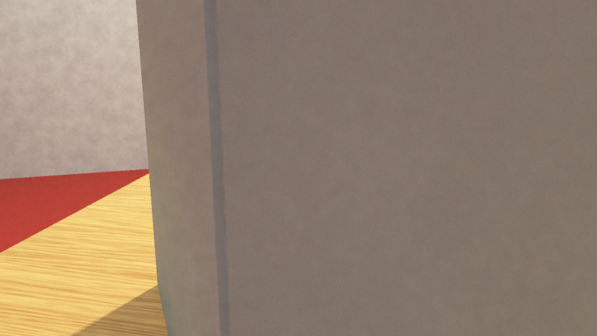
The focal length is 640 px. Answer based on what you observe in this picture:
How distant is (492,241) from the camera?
268mm

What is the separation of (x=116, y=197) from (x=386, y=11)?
79.3 centimetres

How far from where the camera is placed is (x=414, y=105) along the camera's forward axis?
24.1 cm

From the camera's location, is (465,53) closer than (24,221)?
Yes

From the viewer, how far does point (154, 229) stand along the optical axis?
63.2cm

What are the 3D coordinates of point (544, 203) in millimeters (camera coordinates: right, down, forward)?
(104, 15, 271)

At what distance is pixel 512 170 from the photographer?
10.30 inches

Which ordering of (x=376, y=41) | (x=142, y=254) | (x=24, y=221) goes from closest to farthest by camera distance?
1. (x=376, y=41)
2. (x=142, y=254)
3. (x=24, y=221)

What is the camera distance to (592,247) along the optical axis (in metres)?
0.284

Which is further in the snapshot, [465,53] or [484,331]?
[484,331]

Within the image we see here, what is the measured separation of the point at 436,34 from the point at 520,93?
0.148 ft

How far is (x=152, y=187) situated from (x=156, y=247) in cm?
6.9

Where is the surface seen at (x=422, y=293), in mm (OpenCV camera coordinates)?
(51, 51, 264)

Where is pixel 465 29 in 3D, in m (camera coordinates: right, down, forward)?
(0.062, -0.052, 0.240)

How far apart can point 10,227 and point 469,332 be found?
2.626 metres

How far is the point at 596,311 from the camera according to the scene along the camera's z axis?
295 millimetres

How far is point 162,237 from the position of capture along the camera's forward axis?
526mm

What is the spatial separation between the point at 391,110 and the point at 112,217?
700 mm

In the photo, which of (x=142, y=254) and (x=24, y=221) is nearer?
(x=142, y=254)

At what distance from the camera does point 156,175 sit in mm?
521

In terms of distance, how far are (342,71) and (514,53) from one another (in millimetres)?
71

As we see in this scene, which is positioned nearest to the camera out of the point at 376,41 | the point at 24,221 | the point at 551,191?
the point at 376,41

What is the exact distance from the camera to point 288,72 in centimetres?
22.4
